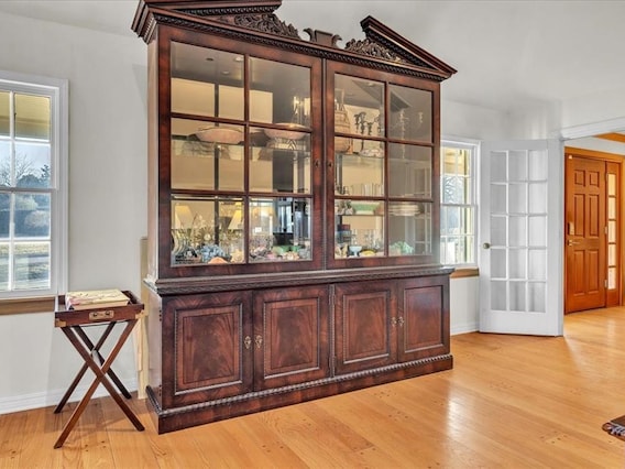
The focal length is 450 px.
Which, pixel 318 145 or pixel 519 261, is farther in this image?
pixel 519 261

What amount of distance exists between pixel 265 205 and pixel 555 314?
12.0ft

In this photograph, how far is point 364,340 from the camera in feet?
11.1

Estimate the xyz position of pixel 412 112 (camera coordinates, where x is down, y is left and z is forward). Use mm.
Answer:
(-1016, -832, 3779)

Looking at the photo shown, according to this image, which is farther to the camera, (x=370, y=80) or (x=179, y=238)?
(x=370, y=80)

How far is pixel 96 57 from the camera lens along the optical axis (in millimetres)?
3199

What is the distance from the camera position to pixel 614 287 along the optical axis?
274 inches

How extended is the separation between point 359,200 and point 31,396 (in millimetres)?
2633

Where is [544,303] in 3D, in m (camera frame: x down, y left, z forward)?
(0.76, -2.57, 4.99)

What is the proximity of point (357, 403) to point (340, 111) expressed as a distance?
6.91 ft

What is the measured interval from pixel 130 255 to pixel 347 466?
2.10m

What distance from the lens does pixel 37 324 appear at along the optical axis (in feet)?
10.00

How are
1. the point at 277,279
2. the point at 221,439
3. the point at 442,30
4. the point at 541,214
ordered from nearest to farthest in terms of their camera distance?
the point at 221,439 < the point at 277,279 < the point at 442,30 < the point at 541,214

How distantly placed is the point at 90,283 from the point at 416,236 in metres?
2.53

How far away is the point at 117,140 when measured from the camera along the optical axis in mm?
3268

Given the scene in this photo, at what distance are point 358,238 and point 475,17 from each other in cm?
215

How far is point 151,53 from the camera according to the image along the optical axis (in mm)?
2887

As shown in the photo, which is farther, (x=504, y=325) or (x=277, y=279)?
(x=504, y=325)

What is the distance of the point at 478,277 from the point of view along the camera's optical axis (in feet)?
17.2

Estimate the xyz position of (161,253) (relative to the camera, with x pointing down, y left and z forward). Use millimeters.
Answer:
(115, 905, 2718)

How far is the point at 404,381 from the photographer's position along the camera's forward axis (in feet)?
11.5

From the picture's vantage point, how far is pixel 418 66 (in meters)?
3.70

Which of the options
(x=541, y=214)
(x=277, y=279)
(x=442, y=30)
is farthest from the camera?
(x=541, y=214)
